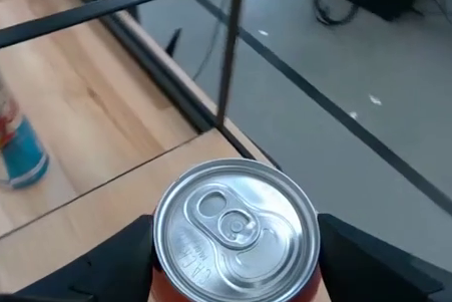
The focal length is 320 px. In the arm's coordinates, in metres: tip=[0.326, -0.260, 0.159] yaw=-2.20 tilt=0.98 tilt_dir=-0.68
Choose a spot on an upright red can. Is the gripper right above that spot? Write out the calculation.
Upright red can: at (236, 252)
Spot straight below the gripper: (240, 225)
Error right in the image ≈ -0.003 m
Error up in the image ≈ -0.010 m
Image right, in the arm's axes = (cos(yaw), sin(yaw)) = (cos(-2.20), sin(-2.20)) = (-0.589, -0.808)
Image up, in the arm's axes = (-sin(yaw), cos(yaw)) = (0.808, -0.589)
Move = error right × image right + error up × image up = -0.003 × (-0.589, -0.808) + (-0.010) × (0.808, -0.589) = (-0.006, 0.008) m
Target = tip + move = (0.326, -0.260) + (-0.006, 0.008) = (0.320, -0.252) m
Distance to move = √((-0.006)² + 0.008²) = 0.010 m
Lined up (within 0.02 m)? 0.010 < 0.02, so yes
